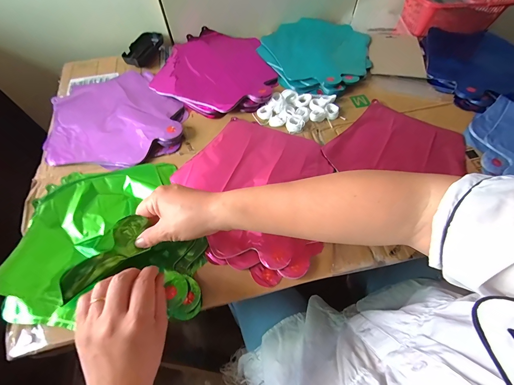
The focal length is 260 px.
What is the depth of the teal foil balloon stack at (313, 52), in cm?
57.5
